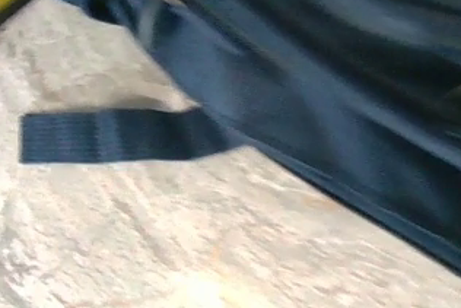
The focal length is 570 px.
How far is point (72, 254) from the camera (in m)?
0.279
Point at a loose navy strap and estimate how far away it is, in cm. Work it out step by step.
Pixel: (115, 135)
Edges: (130, 108), (131, 160)
Apparent size = sqrt((131 - 130)^2 + (160 - 108)^2) = 52 px
Physical size ≈ 2.4 cm
Depth = focal length * physical size / apparent size = 570 * 2.4 / 52 = 26.3 cm
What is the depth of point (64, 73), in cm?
28.5
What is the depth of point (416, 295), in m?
0.215
